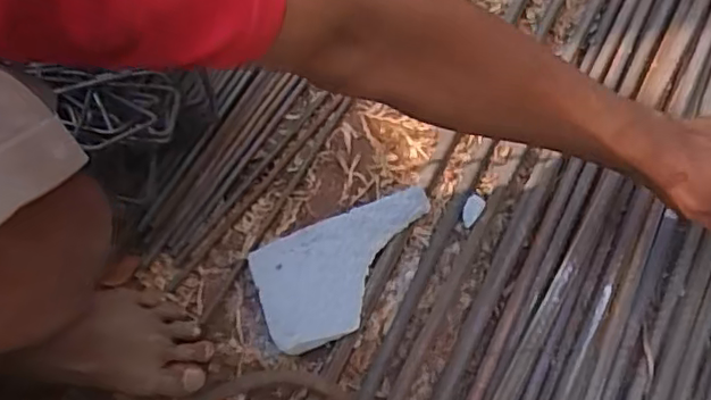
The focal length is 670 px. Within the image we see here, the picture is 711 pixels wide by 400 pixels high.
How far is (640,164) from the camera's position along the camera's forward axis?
0.457 metres

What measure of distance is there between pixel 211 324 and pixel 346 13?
365 mm

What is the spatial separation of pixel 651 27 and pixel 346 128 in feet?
1.103

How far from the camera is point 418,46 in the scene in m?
0.370

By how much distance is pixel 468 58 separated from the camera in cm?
38.0

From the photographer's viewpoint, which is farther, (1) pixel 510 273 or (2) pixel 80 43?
(1) pixel 510 273

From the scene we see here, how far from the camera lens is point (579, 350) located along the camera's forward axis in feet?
1.839

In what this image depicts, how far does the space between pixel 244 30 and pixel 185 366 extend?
0.382m

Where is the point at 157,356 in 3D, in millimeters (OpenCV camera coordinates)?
(-173, 136, 584)

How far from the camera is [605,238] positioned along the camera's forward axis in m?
0.609

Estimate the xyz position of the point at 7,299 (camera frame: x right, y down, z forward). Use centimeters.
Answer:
(-11.1, 3.2, 21.3)

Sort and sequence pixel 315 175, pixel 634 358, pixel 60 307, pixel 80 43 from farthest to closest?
pixel 315 175, pixel 634 358, pixel 80 43, pixel 60 307

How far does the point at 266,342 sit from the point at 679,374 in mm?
349

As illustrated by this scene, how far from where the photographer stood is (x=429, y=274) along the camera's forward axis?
2.037 ft

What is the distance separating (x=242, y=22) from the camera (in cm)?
28.6

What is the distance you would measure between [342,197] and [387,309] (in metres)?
0.124

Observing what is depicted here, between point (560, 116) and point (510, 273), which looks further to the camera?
point (510, 273)

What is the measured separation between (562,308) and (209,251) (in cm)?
33.0

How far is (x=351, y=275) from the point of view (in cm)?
60.2

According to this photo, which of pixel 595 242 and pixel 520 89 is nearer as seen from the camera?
pixel 520 89

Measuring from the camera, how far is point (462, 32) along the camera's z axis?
37.2 cm

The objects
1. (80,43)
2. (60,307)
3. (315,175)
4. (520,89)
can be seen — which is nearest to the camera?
(60,307)

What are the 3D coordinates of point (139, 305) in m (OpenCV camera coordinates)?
(-0.196, 0.095, 0.608)
